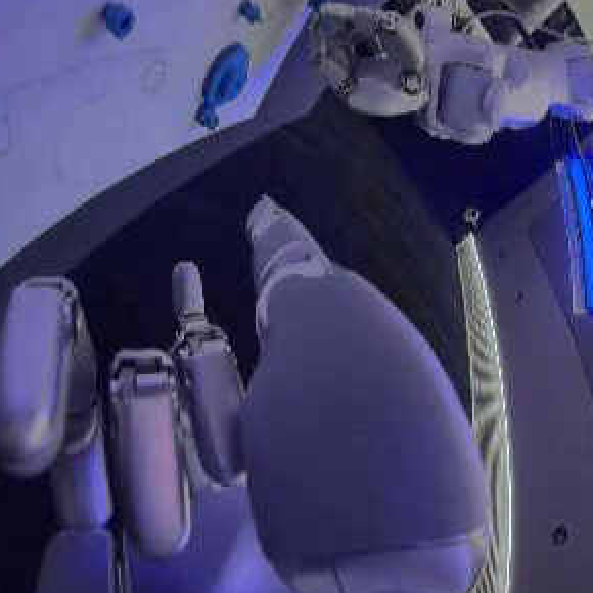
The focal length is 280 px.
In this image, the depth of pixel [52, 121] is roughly 11.2 centimetres.
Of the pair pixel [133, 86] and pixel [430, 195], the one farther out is pixel [430, 195].
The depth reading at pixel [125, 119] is 17.6 centimetres.
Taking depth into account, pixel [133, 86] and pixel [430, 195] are 292.6 centimetres apart.
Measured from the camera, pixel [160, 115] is 21.4 centimetres away.
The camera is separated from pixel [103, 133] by 16.3 centimetres.
